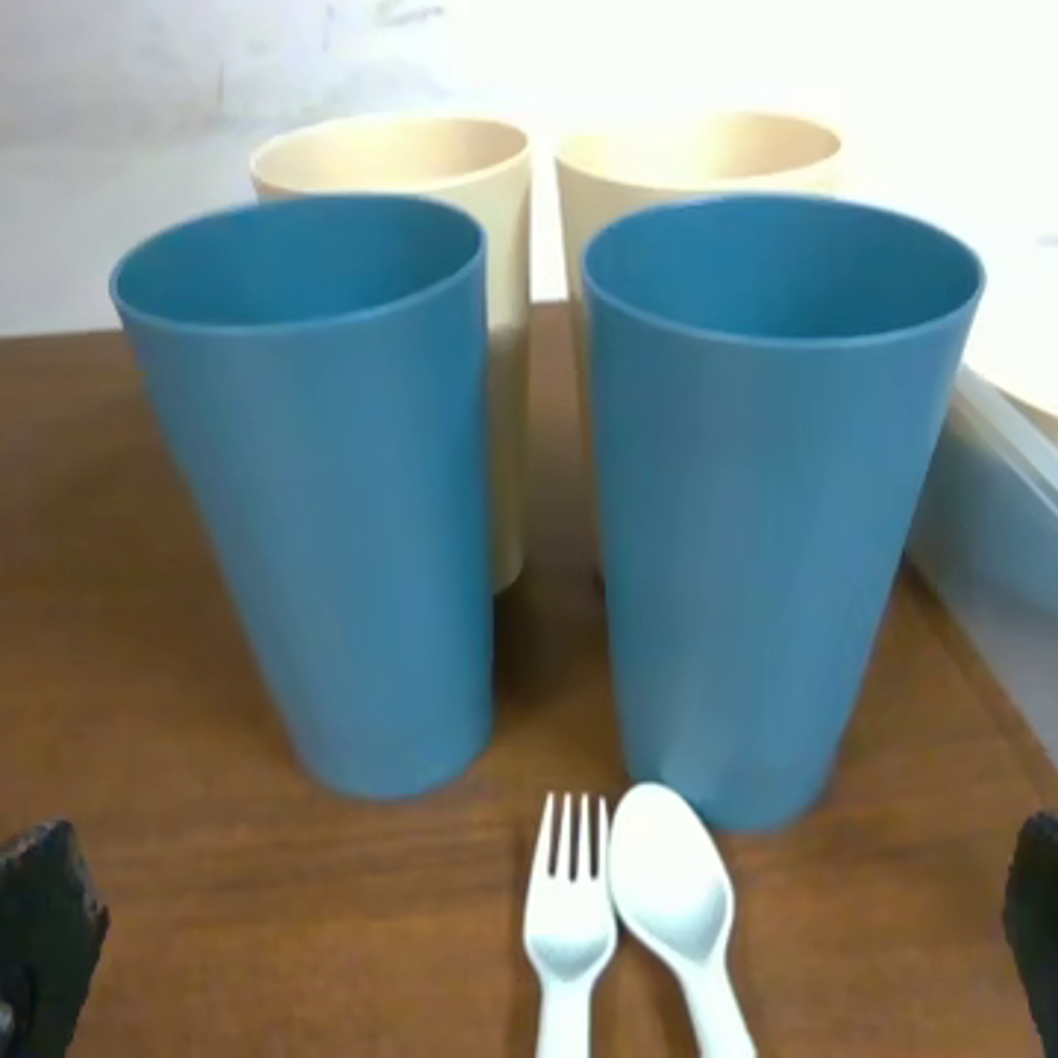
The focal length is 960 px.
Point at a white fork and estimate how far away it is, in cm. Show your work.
Location: (568, 891)
Edge pixels: (524, 925), (615, 925)
Size in the image = 615 - 524 = 91 px
Physical size ≈ 2.5 cm
Distance = focal length · physical size / size in the image = 960 · 2.5 / 91 = 26.4 cm
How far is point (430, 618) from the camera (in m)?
0.269
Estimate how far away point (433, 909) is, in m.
0.274
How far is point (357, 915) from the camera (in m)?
0.273
